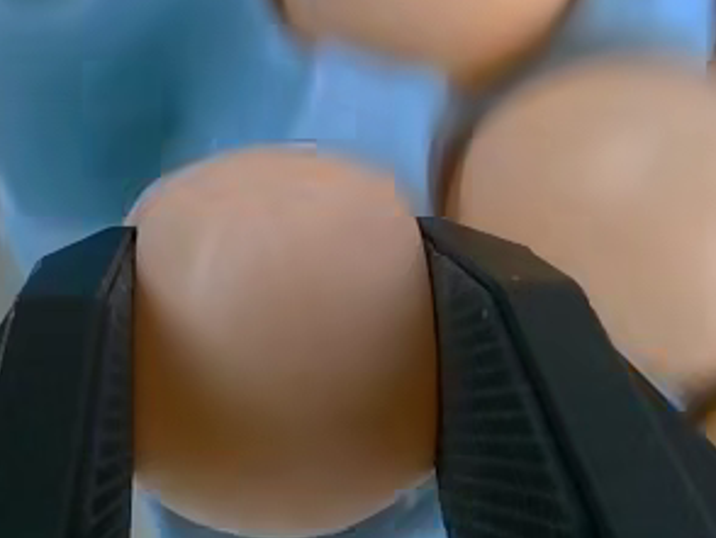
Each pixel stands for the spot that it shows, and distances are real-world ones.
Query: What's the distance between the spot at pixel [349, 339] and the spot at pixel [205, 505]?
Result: Estimated: 0.021 meters.
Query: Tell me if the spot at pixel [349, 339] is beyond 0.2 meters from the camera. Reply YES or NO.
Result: NO
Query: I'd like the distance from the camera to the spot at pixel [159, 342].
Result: 0.085 meters from the camera.
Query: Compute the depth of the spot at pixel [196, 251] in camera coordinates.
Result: 0.086 meters or so.
